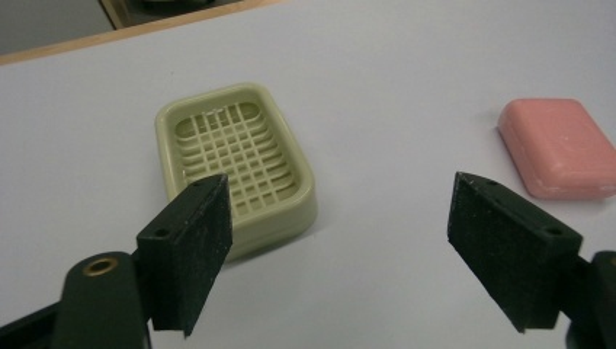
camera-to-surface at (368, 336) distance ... 16.5 cm
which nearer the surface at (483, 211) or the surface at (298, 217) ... the surface at (483, 211)
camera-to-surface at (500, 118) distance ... 24.4 cm
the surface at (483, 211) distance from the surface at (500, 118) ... 19.8 cm
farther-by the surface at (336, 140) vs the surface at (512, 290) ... 17.7 cm
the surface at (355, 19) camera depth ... 36.2 cm
